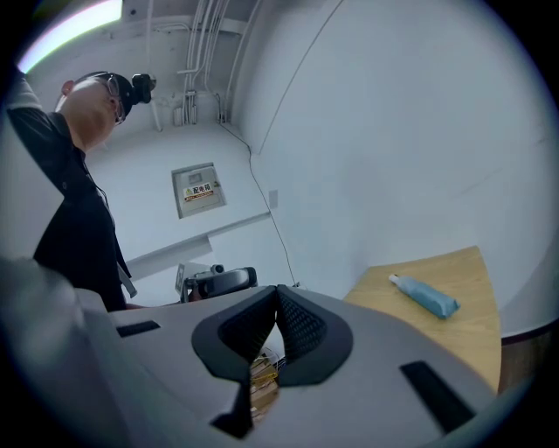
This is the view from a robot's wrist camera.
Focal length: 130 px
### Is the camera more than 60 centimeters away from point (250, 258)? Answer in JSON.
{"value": true}

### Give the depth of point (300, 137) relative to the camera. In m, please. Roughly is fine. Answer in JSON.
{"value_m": 0.87}

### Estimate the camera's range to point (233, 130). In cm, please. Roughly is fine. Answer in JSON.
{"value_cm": 156}

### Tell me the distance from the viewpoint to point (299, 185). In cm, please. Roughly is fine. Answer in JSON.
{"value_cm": 104}

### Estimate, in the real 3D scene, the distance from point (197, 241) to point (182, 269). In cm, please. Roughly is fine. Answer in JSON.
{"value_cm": 106}

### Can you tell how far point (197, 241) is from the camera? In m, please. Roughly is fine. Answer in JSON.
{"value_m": 1.12}

